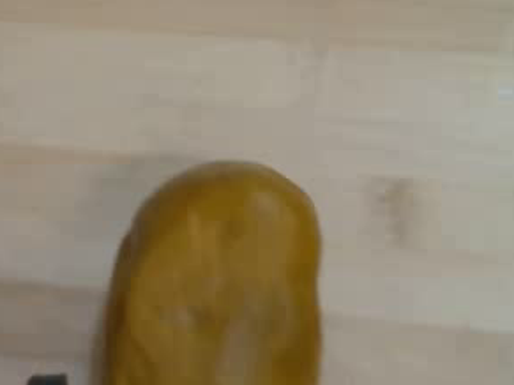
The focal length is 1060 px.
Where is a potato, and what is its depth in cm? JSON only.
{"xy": [214, 336], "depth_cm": 27.2}
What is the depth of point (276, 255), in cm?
28.1
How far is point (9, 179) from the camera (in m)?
0.351
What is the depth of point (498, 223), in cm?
33.0
